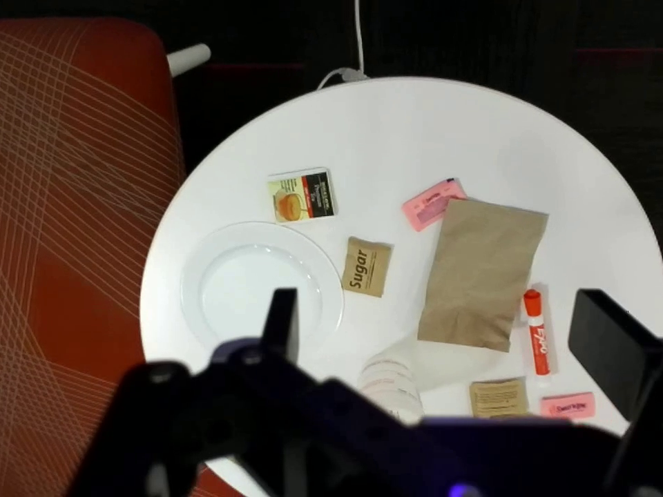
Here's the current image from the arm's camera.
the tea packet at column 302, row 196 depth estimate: 53.3 cm
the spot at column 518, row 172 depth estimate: 50.9 cm
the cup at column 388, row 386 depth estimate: 52.5 cm
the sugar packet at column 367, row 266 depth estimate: 55.1 cm
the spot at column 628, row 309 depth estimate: 55.9 cm
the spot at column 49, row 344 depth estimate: 95.6 cm
